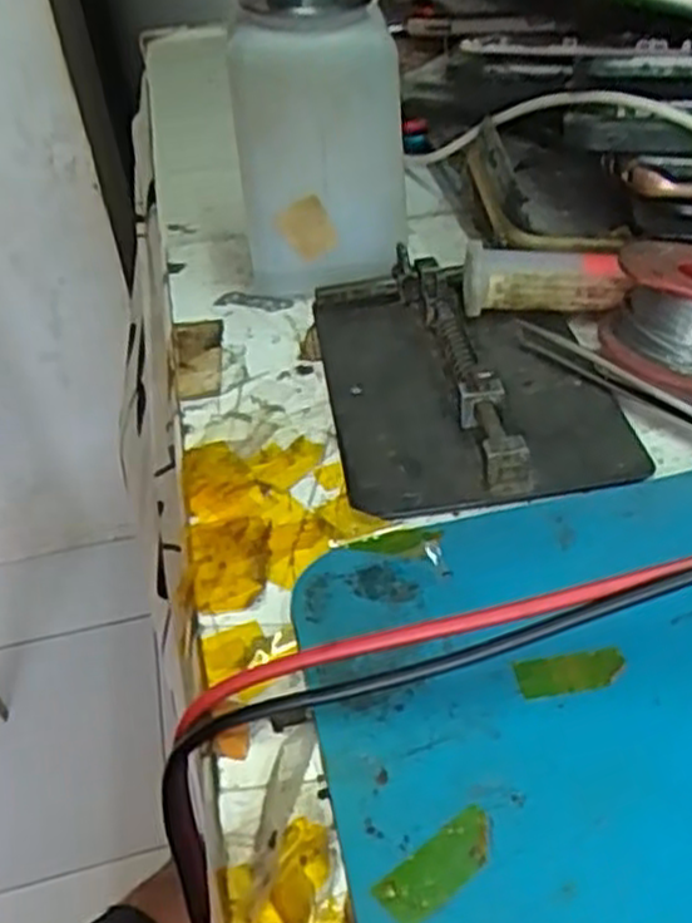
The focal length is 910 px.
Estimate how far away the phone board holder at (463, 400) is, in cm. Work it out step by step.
Endpoints: (336, 443), (642, 445)
Real span ≈ 9.0 cm
Span in pixels = √((642 - 336)² + (445 - 443)²) = 306 px
Distance = focal length · real span / span in pixels = 910 · 9.0 / 306 = 26.8 cm
